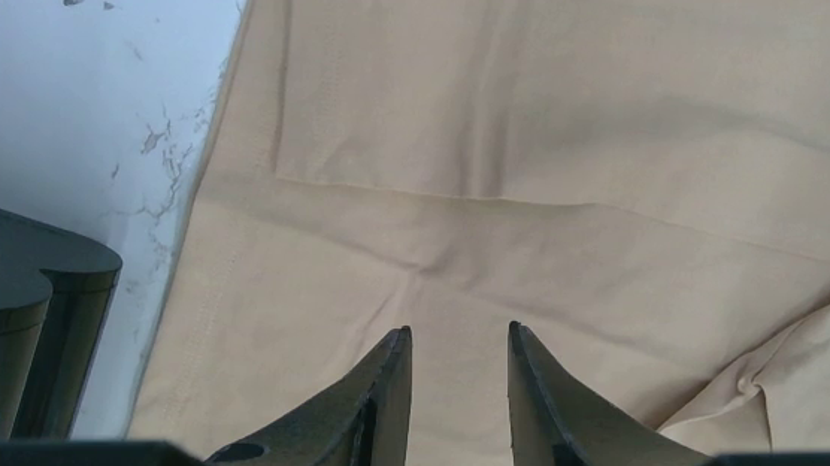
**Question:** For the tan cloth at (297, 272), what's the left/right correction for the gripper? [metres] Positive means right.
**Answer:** -0.081

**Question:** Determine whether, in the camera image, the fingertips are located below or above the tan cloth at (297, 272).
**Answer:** below

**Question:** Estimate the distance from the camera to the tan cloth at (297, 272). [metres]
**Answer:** 0.291

